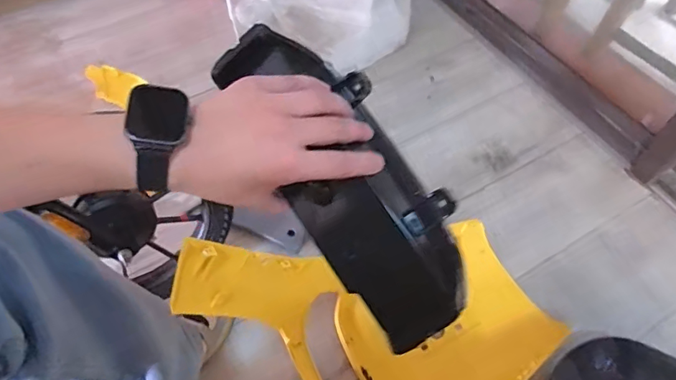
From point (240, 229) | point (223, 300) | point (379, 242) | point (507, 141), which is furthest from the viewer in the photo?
point (507, 141)

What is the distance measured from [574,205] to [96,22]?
1343mm

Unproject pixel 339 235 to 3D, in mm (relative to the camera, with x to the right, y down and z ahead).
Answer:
(1, 38, 400)

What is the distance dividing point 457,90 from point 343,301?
24.39 inches

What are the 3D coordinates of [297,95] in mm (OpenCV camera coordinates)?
(-30, -71, 359)

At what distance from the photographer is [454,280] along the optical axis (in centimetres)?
35.8

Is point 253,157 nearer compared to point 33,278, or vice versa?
point 253,157

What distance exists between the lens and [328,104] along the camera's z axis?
1.210 ft

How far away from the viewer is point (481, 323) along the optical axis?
0.870m

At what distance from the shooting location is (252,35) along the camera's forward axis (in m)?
0.391

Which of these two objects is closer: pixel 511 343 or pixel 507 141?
pixel 511 343

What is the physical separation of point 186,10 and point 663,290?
1369 mm

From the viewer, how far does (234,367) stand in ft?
2.775

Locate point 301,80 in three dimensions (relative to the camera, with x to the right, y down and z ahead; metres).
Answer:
(-0.028, -0.085, 0.370)

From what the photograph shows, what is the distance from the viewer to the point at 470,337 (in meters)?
0.835

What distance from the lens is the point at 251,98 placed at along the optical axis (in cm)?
34.8

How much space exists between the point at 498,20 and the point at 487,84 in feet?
0.878

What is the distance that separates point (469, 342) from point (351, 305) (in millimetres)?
214

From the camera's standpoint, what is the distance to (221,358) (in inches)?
33.66

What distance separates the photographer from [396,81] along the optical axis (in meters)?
1.204

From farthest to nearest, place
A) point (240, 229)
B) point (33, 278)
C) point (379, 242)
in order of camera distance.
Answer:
point (240, 229) → point (33, 278) → point (379, 242)

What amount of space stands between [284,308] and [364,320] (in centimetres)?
20.0

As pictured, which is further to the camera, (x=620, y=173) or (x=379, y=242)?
(x=620, y=173)
